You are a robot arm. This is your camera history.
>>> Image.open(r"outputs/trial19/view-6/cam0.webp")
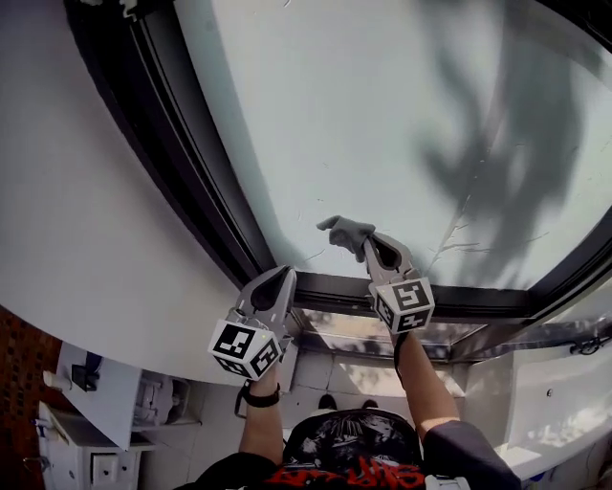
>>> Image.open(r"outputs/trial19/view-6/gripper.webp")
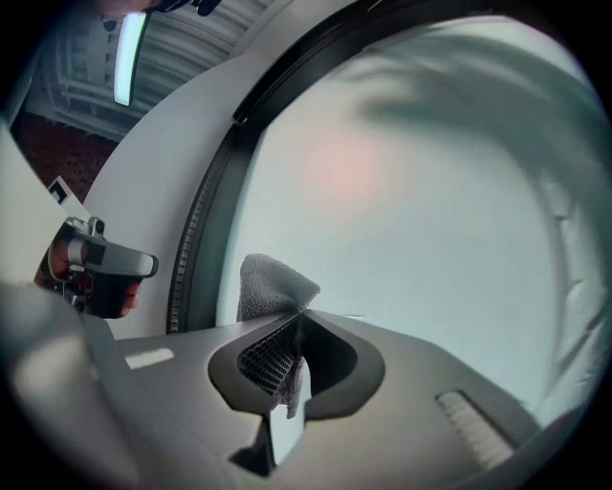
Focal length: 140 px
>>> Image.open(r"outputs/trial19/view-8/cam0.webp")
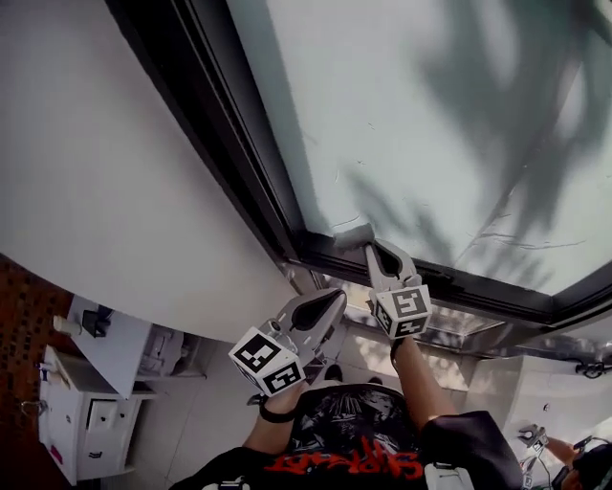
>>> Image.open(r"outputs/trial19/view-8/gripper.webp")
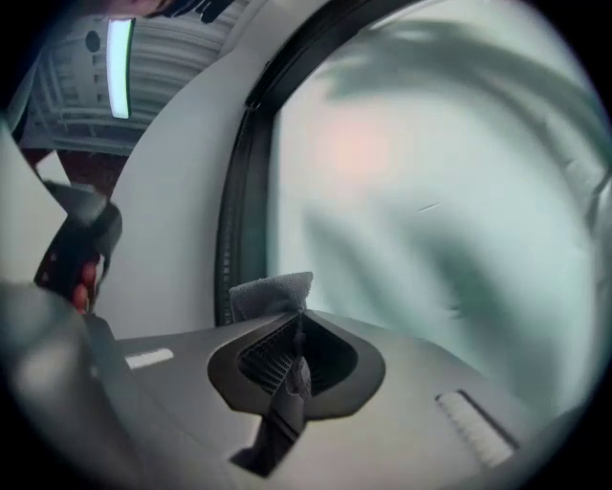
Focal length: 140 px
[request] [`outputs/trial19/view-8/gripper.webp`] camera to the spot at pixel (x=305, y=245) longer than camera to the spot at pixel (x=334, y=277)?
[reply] Yes.
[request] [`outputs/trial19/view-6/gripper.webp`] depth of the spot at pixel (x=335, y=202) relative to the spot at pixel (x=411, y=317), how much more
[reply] Approx. 5.9 cm.
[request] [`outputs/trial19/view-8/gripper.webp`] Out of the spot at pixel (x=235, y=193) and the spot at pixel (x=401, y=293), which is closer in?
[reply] The spot at pixel (x=401, y=293).
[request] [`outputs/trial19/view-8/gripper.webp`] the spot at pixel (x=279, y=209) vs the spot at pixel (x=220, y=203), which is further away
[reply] The spot at pixel (x=220, y=203).
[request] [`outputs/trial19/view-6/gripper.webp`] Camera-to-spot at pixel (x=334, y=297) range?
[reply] Approx. 10.1 cm.
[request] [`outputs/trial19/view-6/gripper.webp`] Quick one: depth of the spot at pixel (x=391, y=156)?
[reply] Approx. 9.5 cm.
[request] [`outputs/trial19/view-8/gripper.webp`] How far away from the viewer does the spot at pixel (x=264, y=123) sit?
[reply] Approx. 38.1 cm.
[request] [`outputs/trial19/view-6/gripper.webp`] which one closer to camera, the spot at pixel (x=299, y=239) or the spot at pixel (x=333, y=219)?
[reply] The spot at pixel (x=333, y=219).
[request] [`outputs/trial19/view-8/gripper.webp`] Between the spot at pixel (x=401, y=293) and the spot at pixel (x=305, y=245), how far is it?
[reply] Approx. 13.2 cm.
